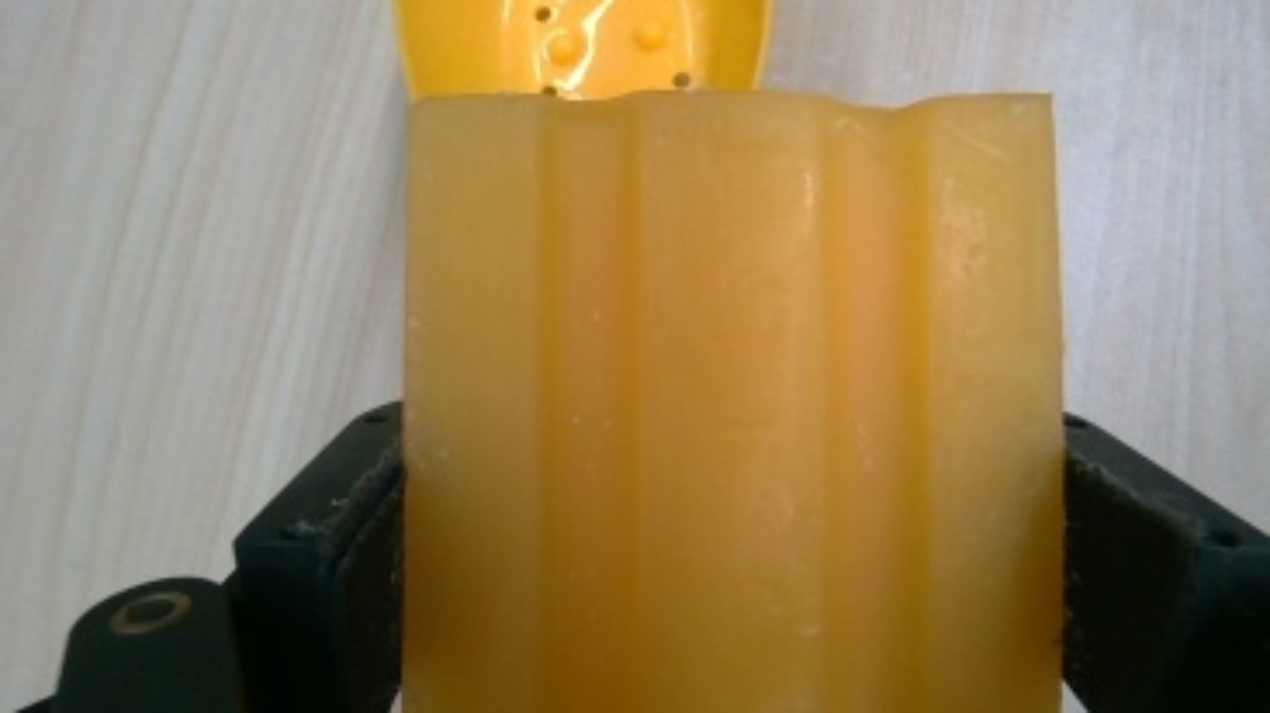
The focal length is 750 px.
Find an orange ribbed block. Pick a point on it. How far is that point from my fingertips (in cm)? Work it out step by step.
Where the fingertips would meet: at (711, 444), depth: about 11.4 cm
Orange ribbed block: at (731, 610), depth: about 7.3 cm
Ahead = object depth - fingertip depth = 7.3 - 11.4 = -4.1 cm
Right of the fingertips: about -0.1 cm
Down from the fingertips: about 1.3 cm
Straight-line distance = sqrt(ahead^2 + right^2 + down^2) = sqrt((-4.1)^2 + (-0.1)^2 + 1.3^2) = 4.3 cm
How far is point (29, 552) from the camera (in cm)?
21.1
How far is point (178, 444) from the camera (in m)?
0.208
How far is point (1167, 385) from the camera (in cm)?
17.5
